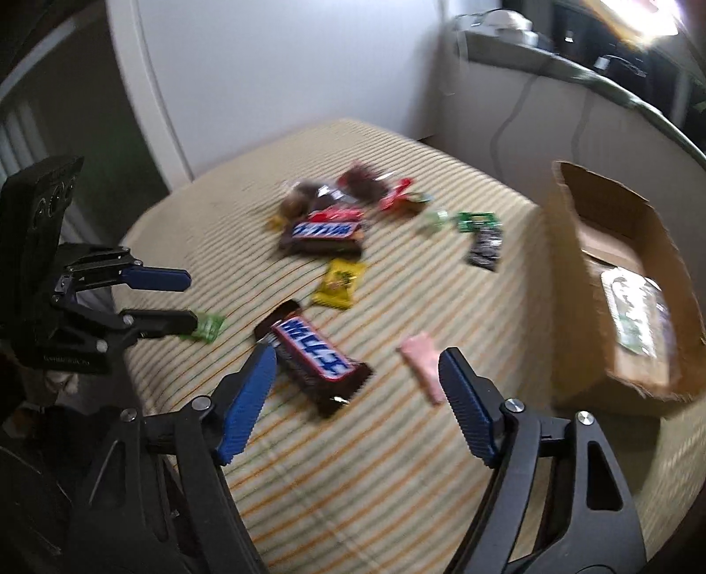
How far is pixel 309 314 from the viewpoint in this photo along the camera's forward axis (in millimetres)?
198

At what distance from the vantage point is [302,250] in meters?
0.234

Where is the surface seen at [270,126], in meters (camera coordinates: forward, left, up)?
(0.403, 0.148, 0.264)

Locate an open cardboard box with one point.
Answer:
(618,264)

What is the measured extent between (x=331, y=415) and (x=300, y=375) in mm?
32

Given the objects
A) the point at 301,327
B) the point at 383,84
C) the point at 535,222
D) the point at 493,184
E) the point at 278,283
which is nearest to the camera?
the point at 301,327

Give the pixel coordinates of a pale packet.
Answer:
(636, 309)

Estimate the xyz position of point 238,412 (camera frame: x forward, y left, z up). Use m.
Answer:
(0.070, 0.036, -0.041)

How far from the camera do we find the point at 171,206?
313mm

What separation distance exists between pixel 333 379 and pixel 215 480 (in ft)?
0.361

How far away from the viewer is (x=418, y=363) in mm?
170

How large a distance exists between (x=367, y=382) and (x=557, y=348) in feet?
0.490

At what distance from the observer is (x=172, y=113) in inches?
10.95

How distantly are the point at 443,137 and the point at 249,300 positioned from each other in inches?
26.77

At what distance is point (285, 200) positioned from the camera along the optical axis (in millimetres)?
268

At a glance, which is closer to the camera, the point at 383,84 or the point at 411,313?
the point at 411,313

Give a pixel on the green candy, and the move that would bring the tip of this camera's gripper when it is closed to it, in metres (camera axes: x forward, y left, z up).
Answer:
(207, 326), offset (0.063, 0.120, -0.002)

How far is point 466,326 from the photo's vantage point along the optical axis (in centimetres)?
18.6

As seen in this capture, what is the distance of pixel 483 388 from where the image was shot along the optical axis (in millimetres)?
78

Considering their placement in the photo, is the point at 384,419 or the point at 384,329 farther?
the point at 384,329
